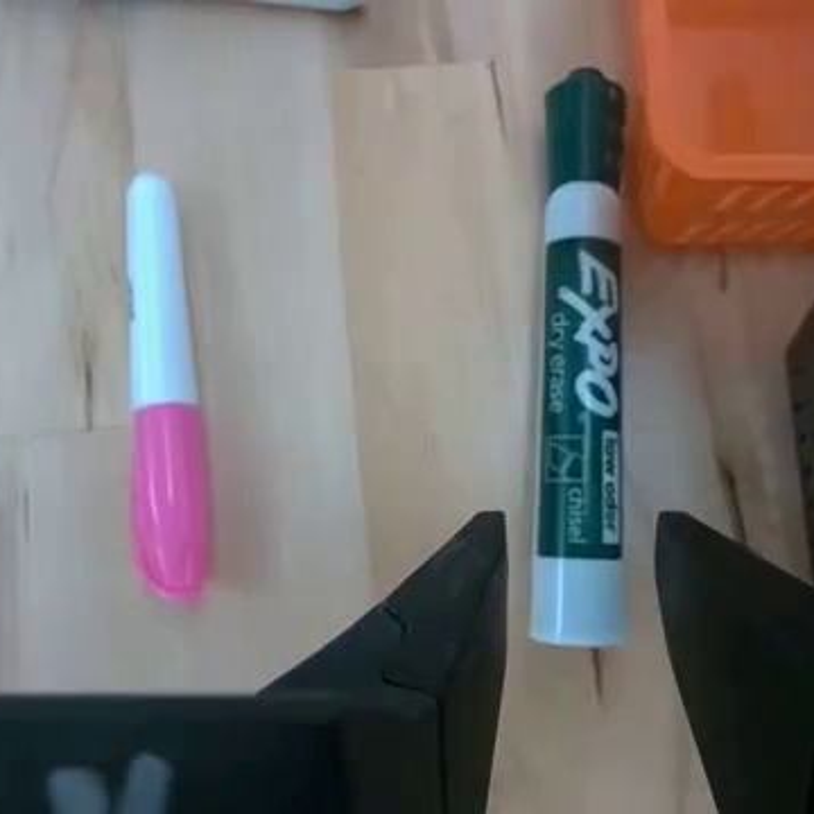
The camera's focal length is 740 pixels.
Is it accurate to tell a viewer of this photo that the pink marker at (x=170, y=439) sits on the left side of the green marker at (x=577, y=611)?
yes
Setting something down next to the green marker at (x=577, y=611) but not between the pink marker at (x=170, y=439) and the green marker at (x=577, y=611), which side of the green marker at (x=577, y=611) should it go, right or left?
right
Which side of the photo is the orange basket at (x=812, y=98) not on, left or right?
left
